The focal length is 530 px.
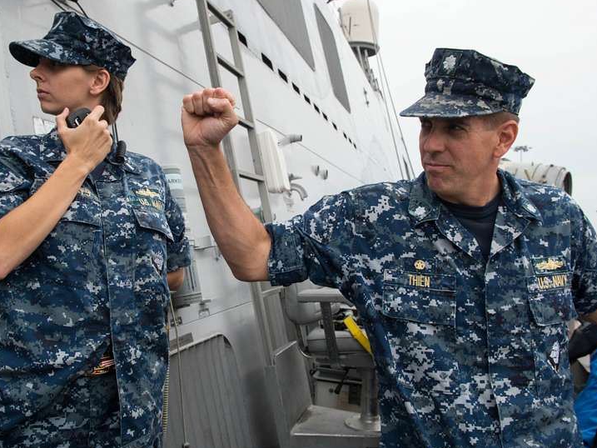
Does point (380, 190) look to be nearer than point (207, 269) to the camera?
Yes

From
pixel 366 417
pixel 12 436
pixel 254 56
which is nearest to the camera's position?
pixel 12 436

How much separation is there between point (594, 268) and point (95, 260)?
1.37m

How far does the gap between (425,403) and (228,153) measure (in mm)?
1626

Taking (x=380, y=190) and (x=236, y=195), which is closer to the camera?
(x=236, y=195)

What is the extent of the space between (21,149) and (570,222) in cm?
147

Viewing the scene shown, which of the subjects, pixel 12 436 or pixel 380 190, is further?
pixel 380 190

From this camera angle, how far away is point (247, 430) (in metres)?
2.29

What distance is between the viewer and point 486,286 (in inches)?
54.5

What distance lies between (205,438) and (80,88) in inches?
53.8

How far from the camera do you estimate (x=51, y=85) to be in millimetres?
1277

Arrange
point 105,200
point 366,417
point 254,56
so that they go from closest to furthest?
point 105,200 → point 366,417 → point 254,56

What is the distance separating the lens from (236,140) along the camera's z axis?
10.2 feet

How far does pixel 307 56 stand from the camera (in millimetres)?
6556

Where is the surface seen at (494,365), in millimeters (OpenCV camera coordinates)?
(475, 345, 1351)

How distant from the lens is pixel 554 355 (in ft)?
4.68

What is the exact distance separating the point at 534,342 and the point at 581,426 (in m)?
1.08

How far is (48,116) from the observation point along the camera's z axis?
169 centimetres

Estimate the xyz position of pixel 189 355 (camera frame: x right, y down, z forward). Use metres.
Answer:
(-0.42, 0.51, 2.01)

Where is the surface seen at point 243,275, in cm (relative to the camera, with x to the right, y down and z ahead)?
(-14, 13, 132)

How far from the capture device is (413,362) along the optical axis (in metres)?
1.37

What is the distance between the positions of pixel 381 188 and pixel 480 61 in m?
0.43

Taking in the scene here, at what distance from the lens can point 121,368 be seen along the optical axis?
3.92 ft
